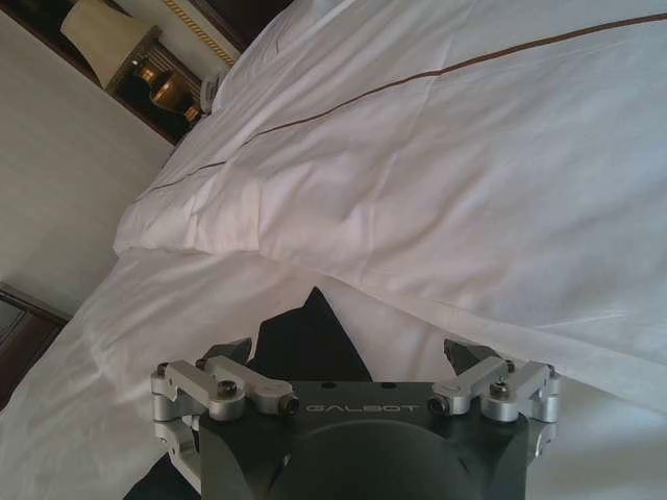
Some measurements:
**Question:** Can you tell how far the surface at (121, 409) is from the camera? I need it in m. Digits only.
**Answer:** 0.574

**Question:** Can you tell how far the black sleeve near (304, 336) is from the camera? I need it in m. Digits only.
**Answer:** 0.347

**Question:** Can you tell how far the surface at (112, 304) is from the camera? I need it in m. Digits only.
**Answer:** 0.955

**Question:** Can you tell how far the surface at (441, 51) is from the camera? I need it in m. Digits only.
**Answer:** 0.334

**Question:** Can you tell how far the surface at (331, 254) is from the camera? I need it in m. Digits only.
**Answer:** 0.335

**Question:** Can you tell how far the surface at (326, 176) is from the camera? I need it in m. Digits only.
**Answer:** 0.367

